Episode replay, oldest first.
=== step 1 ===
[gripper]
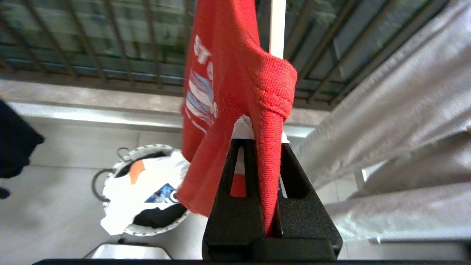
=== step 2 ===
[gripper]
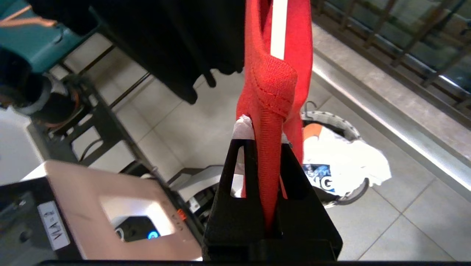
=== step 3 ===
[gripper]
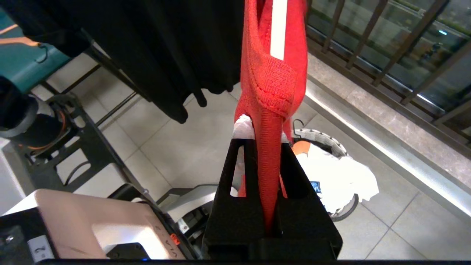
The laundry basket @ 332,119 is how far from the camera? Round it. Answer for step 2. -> 34 inches
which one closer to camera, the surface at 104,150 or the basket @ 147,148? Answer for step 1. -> the basket @ 147,148
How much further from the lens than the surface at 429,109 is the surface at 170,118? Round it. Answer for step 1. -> 32 inches
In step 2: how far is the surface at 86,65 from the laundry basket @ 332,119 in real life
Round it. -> 64 inches
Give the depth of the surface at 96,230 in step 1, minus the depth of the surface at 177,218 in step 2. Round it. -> 30 inches
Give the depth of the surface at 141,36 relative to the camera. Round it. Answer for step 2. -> 19 inches
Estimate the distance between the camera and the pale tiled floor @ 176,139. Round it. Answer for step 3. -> 54 inches
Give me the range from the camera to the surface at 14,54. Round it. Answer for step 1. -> 41 inches
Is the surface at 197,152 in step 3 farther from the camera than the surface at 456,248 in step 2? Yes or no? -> yes
